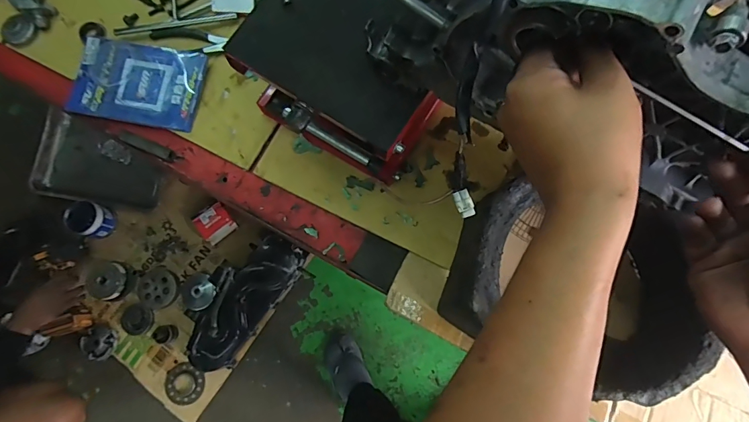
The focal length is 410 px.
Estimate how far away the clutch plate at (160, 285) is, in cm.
122.5
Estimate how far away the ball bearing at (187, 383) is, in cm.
118.6
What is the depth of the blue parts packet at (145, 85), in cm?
63.1
